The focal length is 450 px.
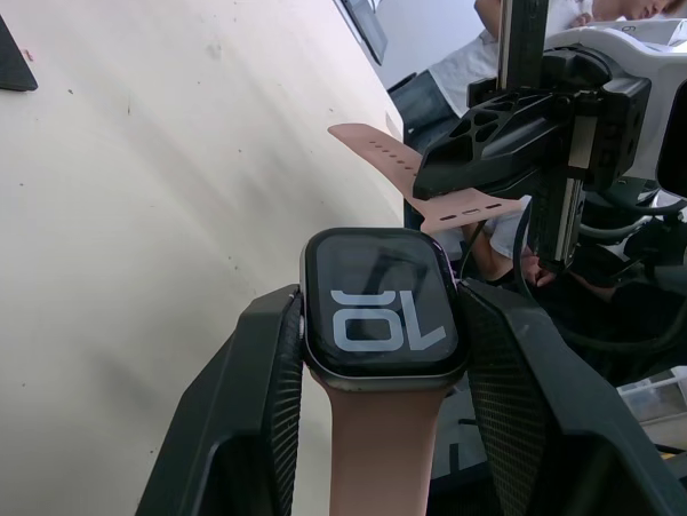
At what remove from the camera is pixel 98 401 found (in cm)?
12.4

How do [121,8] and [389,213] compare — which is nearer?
[121,8]

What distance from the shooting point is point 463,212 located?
142 mm

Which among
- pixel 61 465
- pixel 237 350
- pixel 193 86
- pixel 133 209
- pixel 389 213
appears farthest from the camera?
pixel 389 213

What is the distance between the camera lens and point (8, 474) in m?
0.102

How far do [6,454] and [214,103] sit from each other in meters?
0.175

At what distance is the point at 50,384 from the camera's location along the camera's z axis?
0.116m

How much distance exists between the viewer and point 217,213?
197 millimetres

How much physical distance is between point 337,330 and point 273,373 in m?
0.026

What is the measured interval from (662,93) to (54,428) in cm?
22.1

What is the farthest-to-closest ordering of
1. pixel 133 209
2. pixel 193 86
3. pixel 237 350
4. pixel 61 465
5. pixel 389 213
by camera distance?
pixel 389 213 → pixel 193 86 → pixel 133 209 → pixel 61 465 → pixel 237 350

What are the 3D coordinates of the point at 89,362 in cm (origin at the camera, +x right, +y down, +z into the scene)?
(-7.1, 2.9, 12.6)

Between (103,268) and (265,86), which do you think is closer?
(103,268)

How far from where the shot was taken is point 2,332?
0.366ft

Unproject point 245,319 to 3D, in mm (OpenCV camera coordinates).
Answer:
(-18, 11, 81)

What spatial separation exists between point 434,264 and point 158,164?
0.125 metres

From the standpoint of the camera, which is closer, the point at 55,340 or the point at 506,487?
the point at 506,487

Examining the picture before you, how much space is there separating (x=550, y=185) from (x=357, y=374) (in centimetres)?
13.1

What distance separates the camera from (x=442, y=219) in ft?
0.473

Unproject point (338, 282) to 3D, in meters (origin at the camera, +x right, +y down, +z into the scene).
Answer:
(-0.001, 0.005, 0.102)

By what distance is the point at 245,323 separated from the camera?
0.260 ft

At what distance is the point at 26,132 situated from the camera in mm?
138

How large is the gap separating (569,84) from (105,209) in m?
0.171
